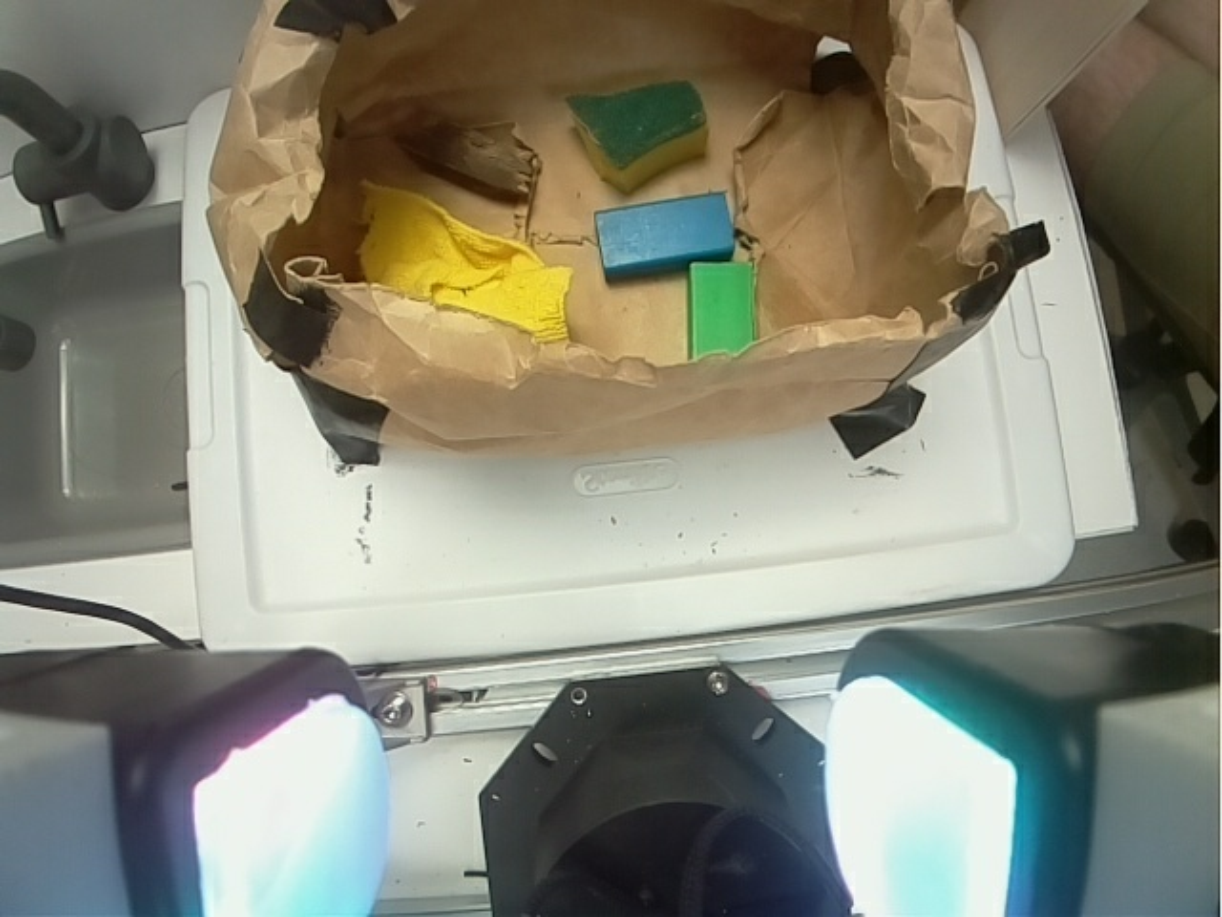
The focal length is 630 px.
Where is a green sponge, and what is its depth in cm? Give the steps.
Pixel: (638, 132)
Endpoints: (586, 149), (703, 107)
Span in pixels = sqrt((703 - 586)^2 + (149 - 107)^2) = 124 px
True span: about 5.5 cm
Depth = focal length * true span / span in pixels = 630 * 5.5 / 124 = 27.9 cm
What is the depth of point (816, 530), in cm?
28.7
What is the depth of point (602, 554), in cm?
28.8
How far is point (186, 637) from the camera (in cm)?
30.6
